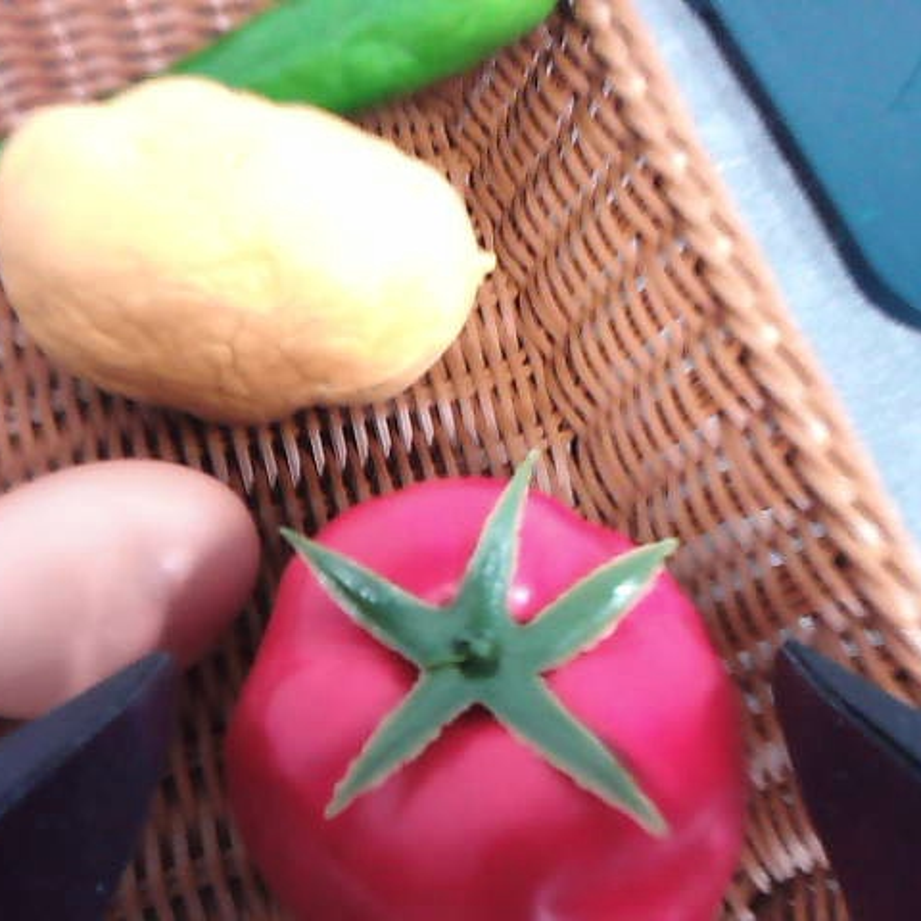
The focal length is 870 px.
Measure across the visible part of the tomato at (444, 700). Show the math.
Real size ≈ 7.3 cm
Opposite edges: (240, 700), (732, 700)
Apparent size = 732 − 240 = 492 px
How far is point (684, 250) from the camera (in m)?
0.179
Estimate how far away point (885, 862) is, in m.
0.095
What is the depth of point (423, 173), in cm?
18.2
